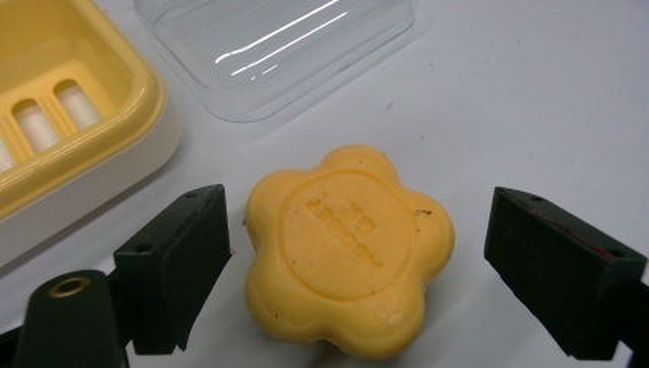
Q1. Across, is the flower-shaped soap bigger than 4 cm? Answer yes or no.
A1. yes

Q2. Say the depth of the flower-shaped soap. [centimeters]
A2. around 8.9 cm

